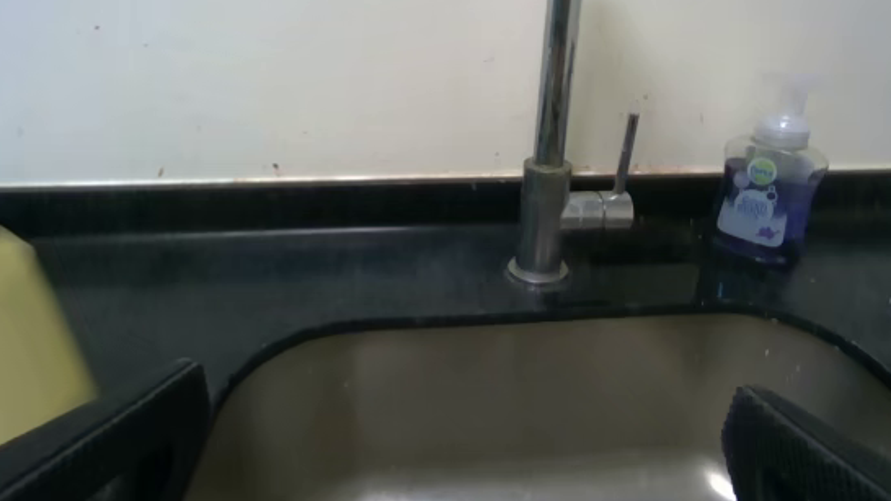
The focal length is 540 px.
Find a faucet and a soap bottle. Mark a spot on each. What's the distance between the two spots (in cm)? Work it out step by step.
Faucet: pixel (557, 209), depth: about 40.8 cm
Soap bottle: pixel (774, 167), depth: about 45.0 cm
Difference across the image: about 19.5 cm
Depth difference = 45.0 - 40.8 = 4.2 cm
Distance = sqrt(difference across the image^2 + depth difference^2) = sqrt(19.5^2 + 4.2^2) = 19.9 cm
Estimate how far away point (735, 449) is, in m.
0.094
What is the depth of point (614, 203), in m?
0.421
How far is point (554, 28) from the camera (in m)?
0.366
